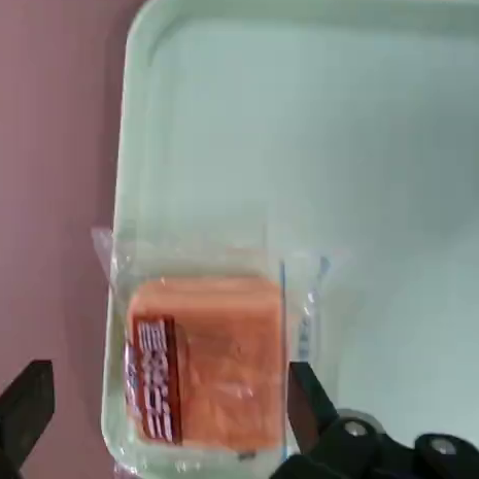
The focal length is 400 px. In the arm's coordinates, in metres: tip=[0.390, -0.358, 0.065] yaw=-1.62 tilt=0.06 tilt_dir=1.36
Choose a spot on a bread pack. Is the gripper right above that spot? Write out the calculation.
Bread pack: at (208, 361)
Where the gripper would land: (177, 352)
Offset right in the picture ~ 0.013 m
Offset up in the picture ~ -0.004 m
Picture right, in the arm's axes = (cos(yaw), sin(yaw)) = (cos(-1.62), sin(-1.62)) = (-0.049, -0.999)
Picture up, in the arm's axes = (-sin(yaw), cos(yaw)) = (0.999, -0.049)
Move = offset right * picture right + offset up * picture up = 0.013 * (-0.049, -0.999) + (-0.004) * (0.999, -0.049) = (-0.005, -0.013) m
Goal = tip + move = (0.390, -0.358) + (-0.005, -0.013) = (0.385, -0.371) m
Length of the move = sqrt((-0.005)**2 + (-0.013)**2) = 0.014 m
Lined up (within 0.02 m)? 0.014 < 0.02, so yes
